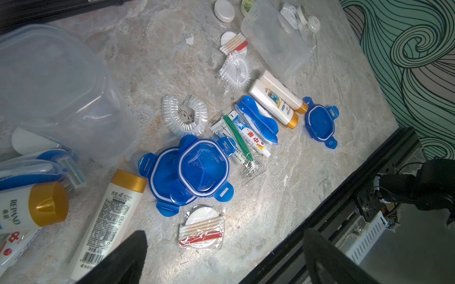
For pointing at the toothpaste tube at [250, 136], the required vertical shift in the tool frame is down.
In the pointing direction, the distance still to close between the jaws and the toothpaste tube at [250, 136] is 0.212 metres.
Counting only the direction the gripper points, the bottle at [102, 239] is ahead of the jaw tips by 0.060 metres.
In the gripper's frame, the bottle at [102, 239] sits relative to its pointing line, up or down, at 0.093 metres down.
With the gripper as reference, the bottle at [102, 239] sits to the left.
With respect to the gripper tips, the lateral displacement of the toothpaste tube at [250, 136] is 0.049 metres right.
